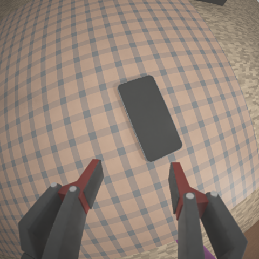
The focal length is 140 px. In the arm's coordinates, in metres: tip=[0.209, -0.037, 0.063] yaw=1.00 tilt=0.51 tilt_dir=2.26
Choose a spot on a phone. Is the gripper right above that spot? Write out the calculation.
Phone: pixel (149, 117)
Going straight down, the gripper lands at: (129, 155)
Offset right in the picture ≈ 0.034 m
Offset up in the picture ≈ 0.068 m
Picture right, in the arm's axes = (cos(yaw), sin(yaw)) = (cos(1.00), sin(1.00)) = (0.540, 0.841)
Picture up, in the arm's axes = (-sin(yaw), cos(yaw)) = (-0.841, 0.540)
Move = offset right × picture right + offset up × picture up = 0.034 × (0.540, 0.841) + 0.068 × (-0.841, 0.540) = (-0.039, 0.065) m
Target = tip + move = (0.209, -0.037) + (-0.039, 0.065) = (0.170, 0.028) m
Length of the move = √((-0.039)² + 0.065²) = 0.076 m
Lined up (within 0.02 m)? 0.076 ≥ 0.02, so no
